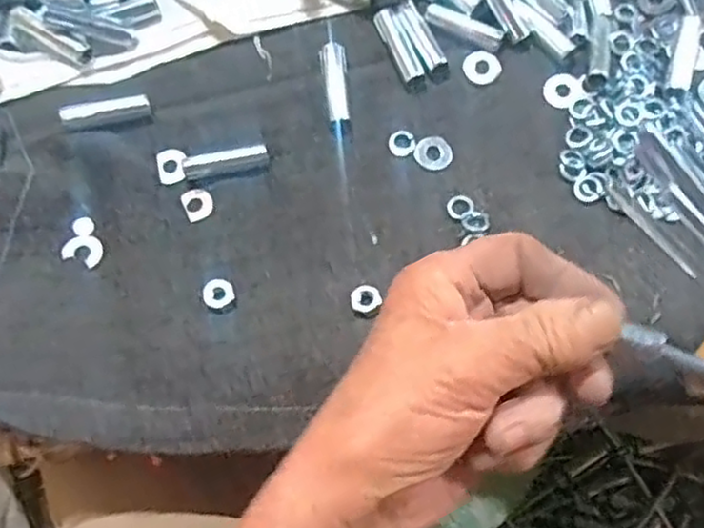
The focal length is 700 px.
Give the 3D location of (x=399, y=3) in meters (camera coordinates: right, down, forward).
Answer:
(0.025, -0.139, 0.373)

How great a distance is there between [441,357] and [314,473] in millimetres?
55

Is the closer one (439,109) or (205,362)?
(205,362)

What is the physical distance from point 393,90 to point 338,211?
7.3 centimetres

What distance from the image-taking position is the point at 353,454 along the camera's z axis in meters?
0.221

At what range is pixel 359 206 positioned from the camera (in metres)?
0.348

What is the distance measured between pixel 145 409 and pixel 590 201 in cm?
23.0

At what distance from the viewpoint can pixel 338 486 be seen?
22.2cm

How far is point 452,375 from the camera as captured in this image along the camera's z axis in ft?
0.723

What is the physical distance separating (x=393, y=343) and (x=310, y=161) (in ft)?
0.499

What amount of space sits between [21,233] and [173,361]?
0.102 m

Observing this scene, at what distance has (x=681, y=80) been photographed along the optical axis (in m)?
0.353

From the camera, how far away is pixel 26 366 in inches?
12.55

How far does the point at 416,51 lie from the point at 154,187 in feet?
0.497

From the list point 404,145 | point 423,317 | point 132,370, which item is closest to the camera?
point 423,317

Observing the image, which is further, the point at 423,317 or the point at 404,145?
the point at 404,145

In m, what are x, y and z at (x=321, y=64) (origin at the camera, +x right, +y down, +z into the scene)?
(-0.016, -0.104, 0.368)

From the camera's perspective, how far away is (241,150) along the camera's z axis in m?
0.365

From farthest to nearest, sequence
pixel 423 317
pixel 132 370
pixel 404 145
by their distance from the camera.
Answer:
pixel 404 145 → pixel 132 370 → pixel 423 317

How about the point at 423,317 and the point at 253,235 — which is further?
the point at 253,235

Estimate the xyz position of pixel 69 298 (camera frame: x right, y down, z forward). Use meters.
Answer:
(-0.133, 0.016, 0.339)

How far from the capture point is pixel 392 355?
0.230m

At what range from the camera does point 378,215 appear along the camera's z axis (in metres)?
0.346
